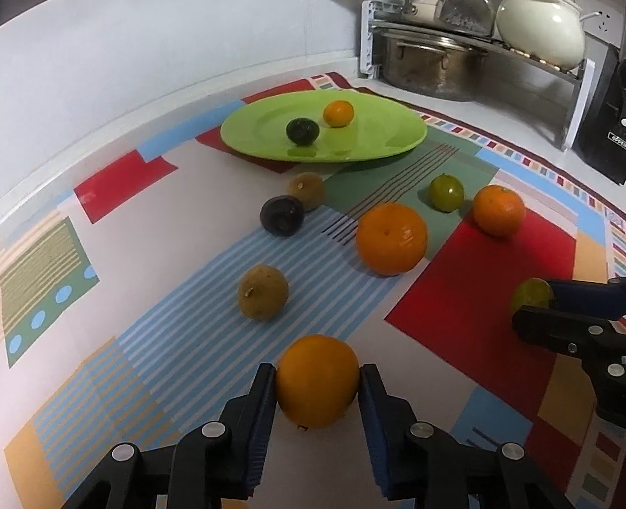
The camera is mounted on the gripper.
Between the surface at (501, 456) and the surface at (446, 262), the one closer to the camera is the surface at (501, 456).
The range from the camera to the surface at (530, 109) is 493 millimeters.
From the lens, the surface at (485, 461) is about 57 millimeters away.
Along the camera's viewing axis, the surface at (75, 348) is 147 millimeters out.
